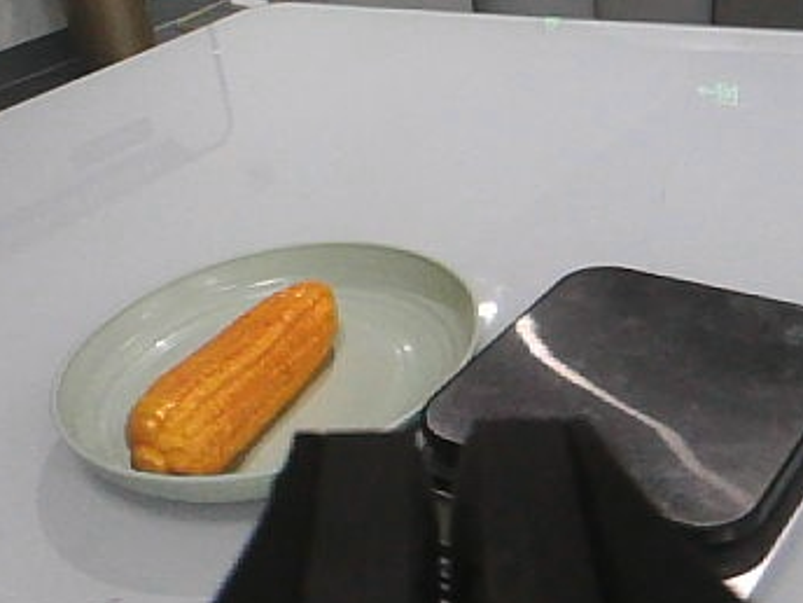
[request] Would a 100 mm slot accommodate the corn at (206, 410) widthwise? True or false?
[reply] true
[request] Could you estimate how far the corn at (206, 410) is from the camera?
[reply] 466 mm
